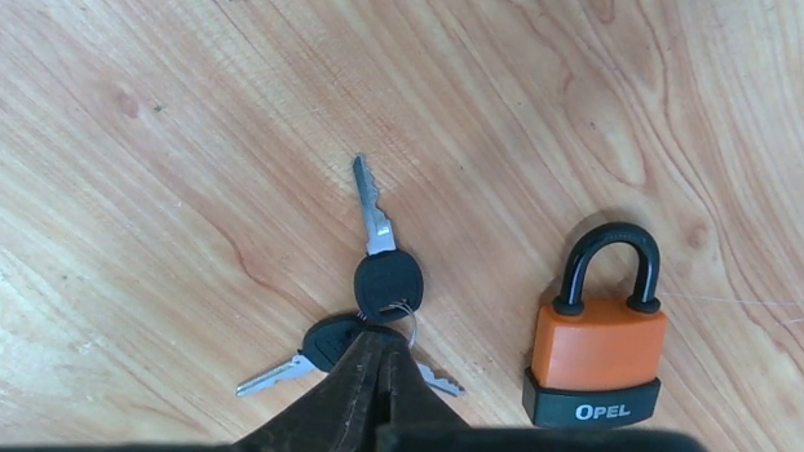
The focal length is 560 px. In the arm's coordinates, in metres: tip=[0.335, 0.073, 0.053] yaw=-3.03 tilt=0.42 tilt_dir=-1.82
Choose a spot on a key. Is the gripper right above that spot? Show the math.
Key: at (388, 280)
Where the gripper would land: (370, 290)
Error right in the image: about 0.006 m
Error up in the image: about 0.002 m
Image right, in the arm's axes = (cos(yaw), sin(yaw)) = (cos(-3.03), sin(-3.03)) = (-0.994, -0.111)
Image up, in the arm's axes = (-sin(yaw), cos(yaw)) = (0.111, -0.994)
Move = error right * image right + error up * image up = 0.006 * (-0.994, -0.111) + 0.002 * (0.111, -0.994) = (-0.006, -0.003) m
Target = tip + move = (0.335, 0.073) + (-0.006, -0.003) = (0.329, 0.070) m
Length of the move = sqrt((-0.006)^2 + (-0.003)^2) = 0.007 m
Lined up (within 0.02 m)? 0.007 < 0.02, so yes
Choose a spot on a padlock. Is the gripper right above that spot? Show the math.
Padlock: at (590, 377)
Where the gripper would land: (370, 290)
Error right in the image: about 0.072 m
Error up in the image: about -0.032 m
Image right, in the arm's axes = (cos(yaw), sin(yaw)) = (cos(-3.03), sin(-3.03)) = (-0.994, -0.111)
Image up, in the arm's axes = (-sin(yaw), cos(yaw)) = (0.111, -0.994)
Move = error right * image right + error up * image up = 0.072 * (-0.994, -0.111) + (-0.032) * (0.111, -0.994) = (-0.075, 0.024) m
Target = tip + move = (0.335, 0.073) + (-0.075, 0.024) = (0.260, 0.097) m
Length of the move = sqrt((-0.075)^2 + 0.024^2) = 0.079 m
Lined up (within 0.02 m)? 0.079 >= 0.02, so no
